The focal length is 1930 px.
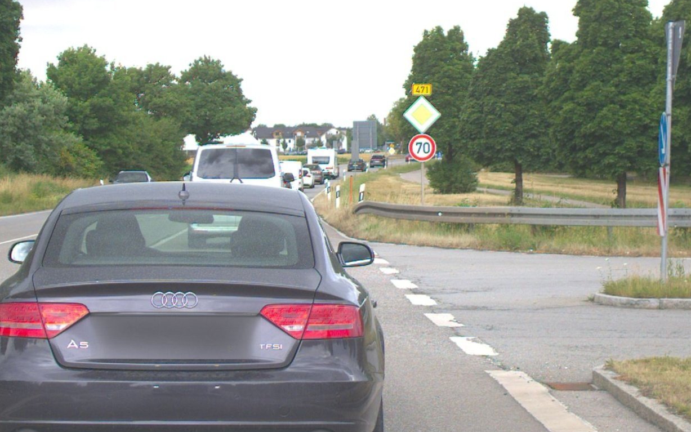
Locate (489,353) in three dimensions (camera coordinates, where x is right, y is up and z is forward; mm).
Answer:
(1162, -1105, 15615)

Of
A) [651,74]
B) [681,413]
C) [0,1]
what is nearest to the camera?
[681,413]

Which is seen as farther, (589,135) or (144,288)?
(589,135)

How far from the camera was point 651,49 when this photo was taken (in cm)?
7968

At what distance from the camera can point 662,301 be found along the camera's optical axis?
68.0ft

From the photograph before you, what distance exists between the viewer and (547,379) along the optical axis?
13.8 metres

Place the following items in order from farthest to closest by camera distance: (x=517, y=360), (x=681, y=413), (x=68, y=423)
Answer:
(x=517, y=360), (x=681, y=413), (x=68, y=423)

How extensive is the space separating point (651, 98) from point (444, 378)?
6607cm

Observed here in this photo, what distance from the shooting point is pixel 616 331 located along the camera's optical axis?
59.3ft

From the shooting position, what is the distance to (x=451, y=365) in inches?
577

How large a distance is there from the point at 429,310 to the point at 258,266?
12.4m

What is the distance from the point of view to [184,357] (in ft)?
25.5

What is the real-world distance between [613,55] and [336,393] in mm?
72951

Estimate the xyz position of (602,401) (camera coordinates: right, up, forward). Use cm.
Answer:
(166, -118, 1251)

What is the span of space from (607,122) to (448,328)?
61.5 meters

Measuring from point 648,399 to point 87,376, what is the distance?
16.7 feet

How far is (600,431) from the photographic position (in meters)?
11.0

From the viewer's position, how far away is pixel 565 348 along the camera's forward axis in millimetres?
16212

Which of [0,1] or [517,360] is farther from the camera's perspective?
[0,1]

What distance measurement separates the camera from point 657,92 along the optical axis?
259ft

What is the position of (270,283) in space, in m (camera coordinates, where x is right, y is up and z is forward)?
(-0.31, -0.27, 7.88)

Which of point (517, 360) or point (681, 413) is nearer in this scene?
point (681, 413)

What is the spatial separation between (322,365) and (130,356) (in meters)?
0.78
